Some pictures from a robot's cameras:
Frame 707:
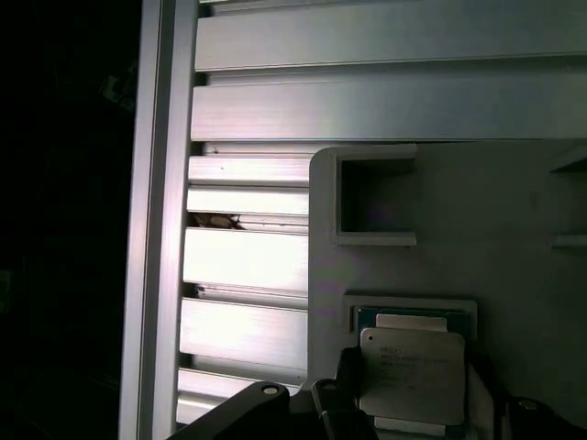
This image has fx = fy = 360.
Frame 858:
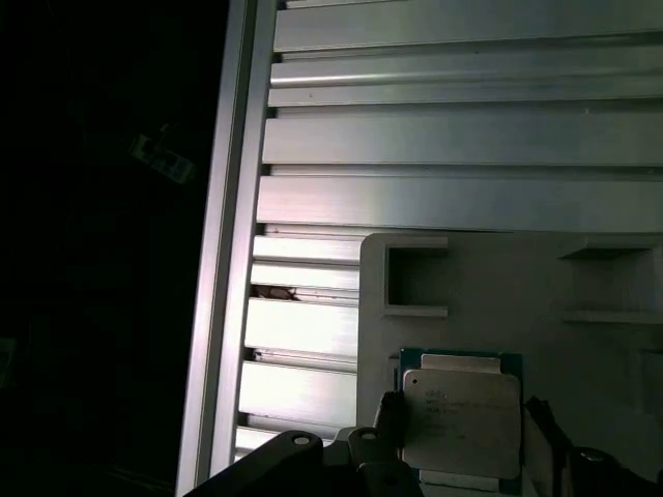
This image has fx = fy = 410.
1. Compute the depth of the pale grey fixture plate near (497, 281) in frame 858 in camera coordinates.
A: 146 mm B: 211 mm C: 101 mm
B
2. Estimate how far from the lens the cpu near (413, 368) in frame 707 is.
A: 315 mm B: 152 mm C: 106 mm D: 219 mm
B
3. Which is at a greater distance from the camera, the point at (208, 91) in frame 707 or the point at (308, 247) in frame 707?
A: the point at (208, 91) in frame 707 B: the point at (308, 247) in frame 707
A
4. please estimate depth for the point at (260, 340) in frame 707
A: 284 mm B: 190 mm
B
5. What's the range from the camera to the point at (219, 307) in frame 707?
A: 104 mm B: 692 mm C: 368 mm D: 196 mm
D
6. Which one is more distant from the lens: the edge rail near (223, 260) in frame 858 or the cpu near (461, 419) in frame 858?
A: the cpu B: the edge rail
B
